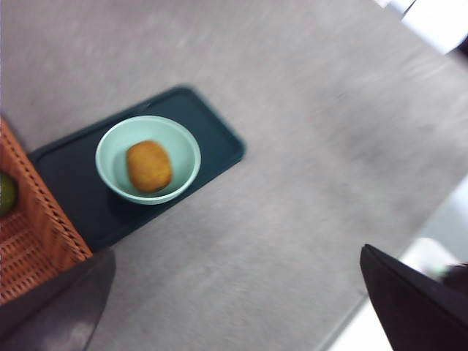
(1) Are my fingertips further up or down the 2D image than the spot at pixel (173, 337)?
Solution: up
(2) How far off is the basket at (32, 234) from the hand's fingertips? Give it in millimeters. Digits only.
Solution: 353
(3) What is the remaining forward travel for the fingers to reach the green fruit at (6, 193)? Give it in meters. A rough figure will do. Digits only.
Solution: 0.22
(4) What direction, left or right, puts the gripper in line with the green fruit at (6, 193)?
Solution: left
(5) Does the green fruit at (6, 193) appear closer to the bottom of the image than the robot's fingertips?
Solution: no
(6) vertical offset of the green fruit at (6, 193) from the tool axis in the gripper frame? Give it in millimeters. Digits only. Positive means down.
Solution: 72
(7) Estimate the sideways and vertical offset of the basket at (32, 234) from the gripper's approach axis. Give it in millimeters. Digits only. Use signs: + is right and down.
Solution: [-238, 126]
